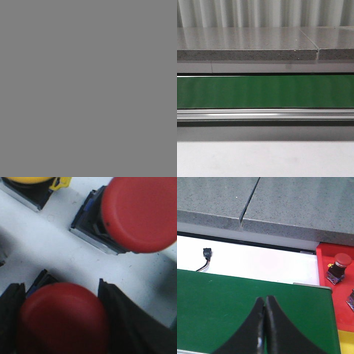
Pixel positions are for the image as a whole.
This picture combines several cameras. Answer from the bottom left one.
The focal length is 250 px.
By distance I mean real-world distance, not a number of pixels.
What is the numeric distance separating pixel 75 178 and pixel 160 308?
11.2 cm

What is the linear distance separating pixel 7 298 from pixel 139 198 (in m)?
0.069

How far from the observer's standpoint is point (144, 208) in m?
0.105

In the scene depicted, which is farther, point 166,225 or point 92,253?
point 92,253

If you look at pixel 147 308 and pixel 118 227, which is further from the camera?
pixel 147 308

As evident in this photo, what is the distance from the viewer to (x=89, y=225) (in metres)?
0.139

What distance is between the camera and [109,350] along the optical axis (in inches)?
4.23

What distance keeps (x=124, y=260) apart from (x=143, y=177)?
0.087 m

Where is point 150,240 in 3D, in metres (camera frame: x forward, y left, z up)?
(0.107, -0.026, 0.011)

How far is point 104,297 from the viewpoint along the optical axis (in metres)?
0.122

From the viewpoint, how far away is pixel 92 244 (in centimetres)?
17.3

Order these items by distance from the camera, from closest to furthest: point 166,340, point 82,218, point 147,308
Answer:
point 166,340 → point 82,218 → point 147,308

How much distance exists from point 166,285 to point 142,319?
0.357 feet

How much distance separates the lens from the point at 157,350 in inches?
2.86

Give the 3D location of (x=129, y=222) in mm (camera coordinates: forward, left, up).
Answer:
(105, -17, 18)

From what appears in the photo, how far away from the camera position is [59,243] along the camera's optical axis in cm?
17.3

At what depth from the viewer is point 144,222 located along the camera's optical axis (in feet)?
0.347
